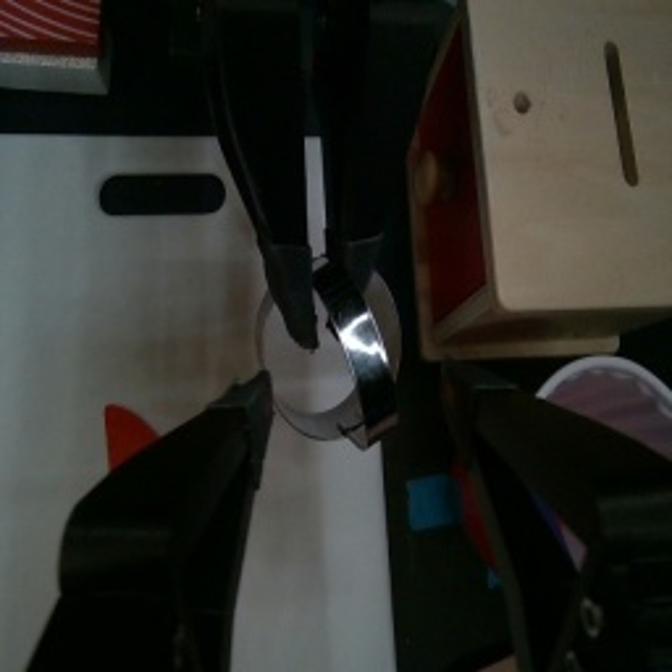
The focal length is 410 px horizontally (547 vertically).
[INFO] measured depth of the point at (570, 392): 20.3 cm.
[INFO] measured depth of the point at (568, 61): 20.4 cm.
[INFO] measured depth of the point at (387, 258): 28.8 cm.
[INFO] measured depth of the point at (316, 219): 28.5 cm.
